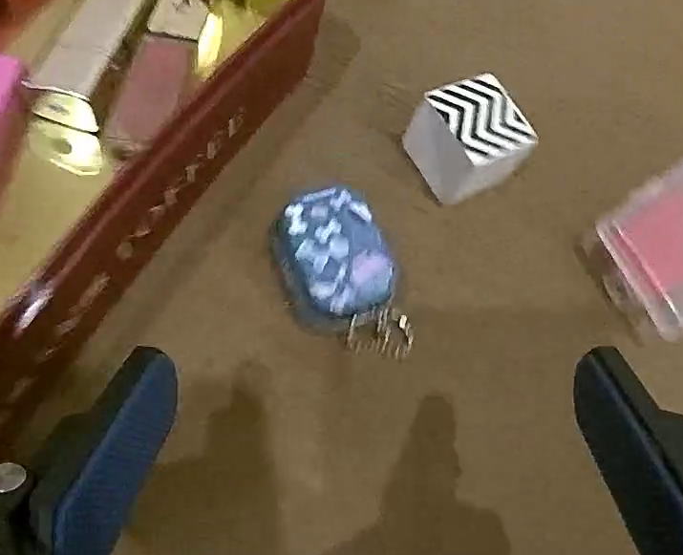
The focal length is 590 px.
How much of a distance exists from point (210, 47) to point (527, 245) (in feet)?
0.455

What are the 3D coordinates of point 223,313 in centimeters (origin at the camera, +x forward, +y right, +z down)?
(18.5, -3.8, 1.2)

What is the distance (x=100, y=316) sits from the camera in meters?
0.173

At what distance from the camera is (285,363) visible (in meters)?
0.183

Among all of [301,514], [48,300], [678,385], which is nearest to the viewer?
[48,300]

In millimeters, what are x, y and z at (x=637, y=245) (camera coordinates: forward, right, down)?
(200, 110, -9)

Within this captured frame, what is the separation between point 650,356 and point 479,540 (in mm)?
98

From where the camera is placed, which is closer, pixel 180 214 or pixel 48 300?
pixel 48 300

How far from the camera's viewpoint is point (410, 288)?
199 mm

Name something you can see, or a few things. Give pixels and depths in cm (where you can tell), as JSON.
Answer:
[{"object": "silver bar", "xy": [106, 26], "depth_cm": 18.5}, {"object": "blue patterned keyring tin", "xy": [332, 252]}, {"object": "pink insert", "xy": [679, 245]}]

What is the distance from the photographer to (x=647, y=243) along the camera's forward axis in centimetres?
20.1

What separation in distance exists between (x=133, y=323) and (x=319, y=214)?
0.068 metres

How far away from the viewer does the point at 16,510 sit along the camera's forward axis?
70mm

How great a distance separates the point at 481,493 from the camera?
179 millimetres

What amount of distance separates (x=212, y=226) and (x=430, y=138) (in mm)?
79

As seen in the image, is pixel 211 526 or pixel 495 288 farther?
pixel 495 288

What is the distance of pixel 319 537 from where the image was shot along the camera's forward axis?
0.547 feet

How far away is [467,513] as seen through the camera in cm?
17.6
